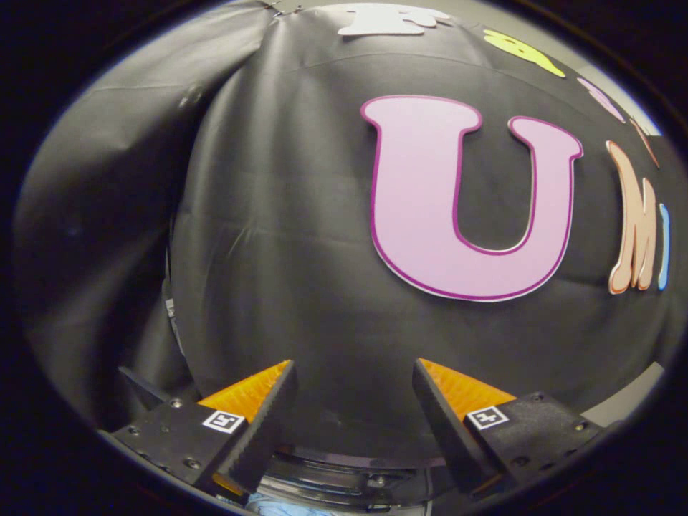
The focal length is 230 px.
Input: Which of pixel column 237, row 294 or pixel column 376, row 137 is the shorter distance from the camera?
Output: pixel column 376, row 137
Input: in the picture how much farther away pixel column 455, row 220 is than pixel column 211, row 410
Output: roughly 16.2 cm
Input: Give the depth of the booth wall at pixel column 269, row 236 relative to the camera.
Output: roughly 27.0 cm
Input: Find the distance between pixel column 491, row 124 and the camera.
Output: roughly 19.7 cm
